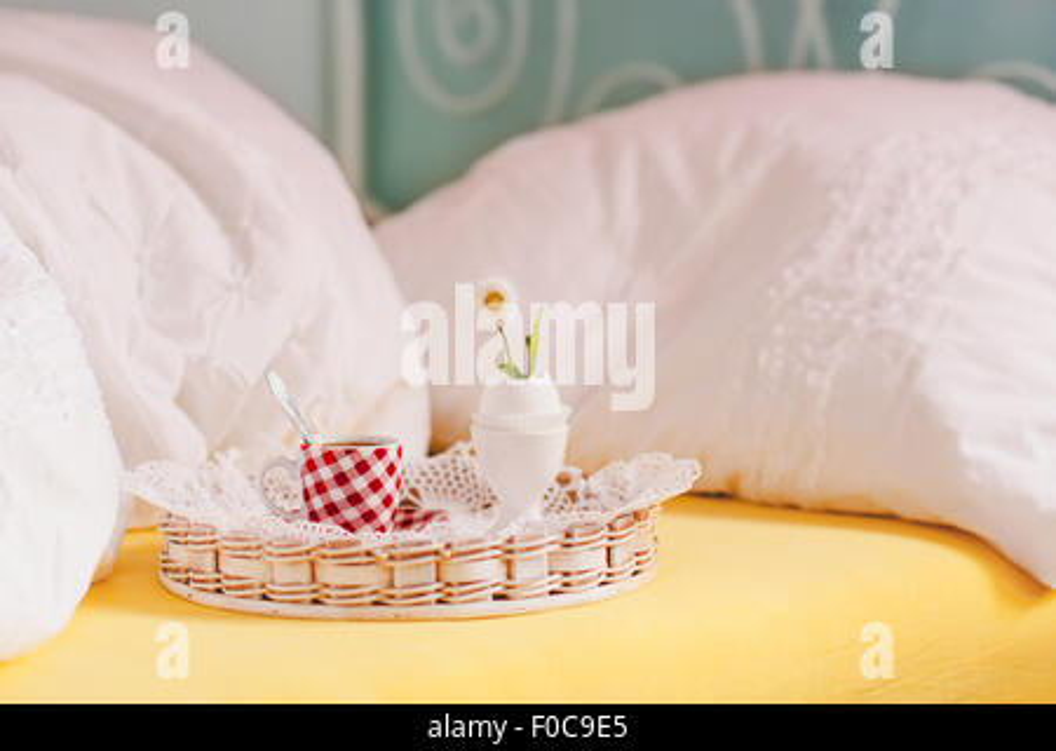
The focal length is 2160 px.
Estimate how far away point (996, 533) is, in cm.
130.4
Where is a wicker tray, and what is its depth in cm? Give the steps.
Pixel: (409, 569)
Endpoints: (160, 578), (653, 564)
Size in pixels = √((653 - 160)² + (578 - 564)²) = 493 px
Actual size ≈ 25.9 cm
Depth = focal length × actual size / size in pixels = 2160 × 25.9 / 493 = 113.5 cm
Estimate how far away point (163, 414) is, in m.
1.312
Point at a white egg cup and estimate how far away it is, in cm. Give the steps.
Pixel: (519, 444)
Endpoints: (515, 522), (524, 381)
Size in pixels = √((524 - 515)² + (522 - 381)²) = 141 px
Actual size ≈ 7.9 cm
Depth = focal length × actual size / size in pixels = 2160 × 7.9 / 141 = 121.0 cm
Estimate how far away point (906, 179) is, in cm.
145.2
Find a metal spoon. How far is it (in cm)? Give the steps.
Pixel: (289, 407)
Endpoints: (268, 371), (313, 442)
Size in pixels = √((313 - 268)² + (442 - 371)²) = 84 px
Actual size ≈ 4.8 cm
Depth = focal length × actual size / size in pixels = 2160 × 4.8 / 84 = 123.4 cm
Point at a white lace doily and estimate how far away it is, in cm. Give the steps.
Pixel: (421, 491)
Endpoints: (130, 491), (693, 482)
Size in pixels = √((693 - 130)² + (491 - 482)²) = 563 px
Actual size ≈ 33.1 cm
Depth = focal length × actual size / size in pixels = 2160 × 33.1 / 563 = 127.0 cm
